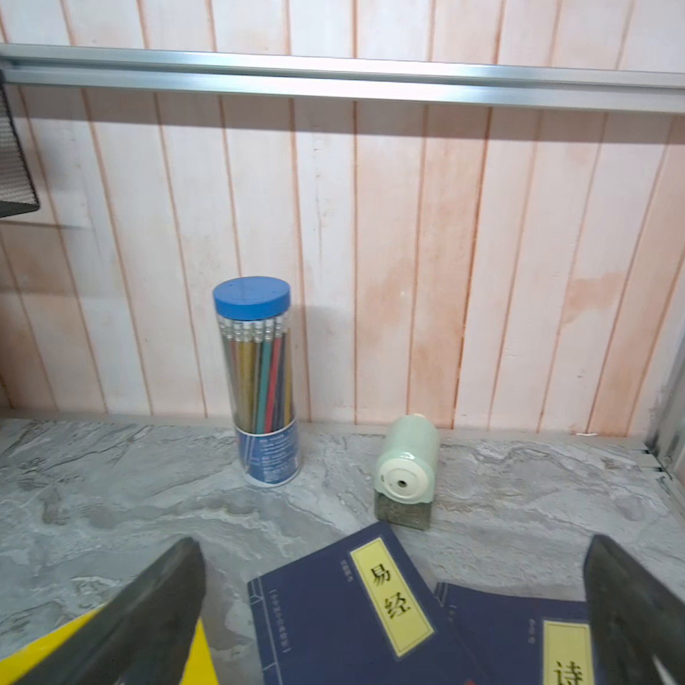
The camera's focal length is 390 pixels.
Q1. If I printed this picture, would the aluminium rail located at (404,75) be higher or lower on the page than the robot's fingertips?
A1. Higher

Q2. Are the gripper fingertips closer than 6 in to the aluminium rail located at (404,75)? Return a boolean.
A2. False

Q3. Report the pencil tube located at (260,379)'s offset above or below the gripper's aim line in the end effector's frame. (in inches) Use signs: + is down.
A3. 4

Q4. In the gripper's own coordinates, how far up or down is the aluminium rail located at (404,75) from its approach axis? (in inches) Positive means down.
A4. -5

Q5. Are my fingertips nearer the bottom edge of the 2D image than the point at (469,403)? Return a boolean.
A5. True

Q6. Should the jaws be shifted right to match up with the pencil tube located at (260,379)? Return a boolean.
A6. False

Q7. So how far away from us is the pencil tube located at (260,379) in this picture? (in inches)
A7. 15

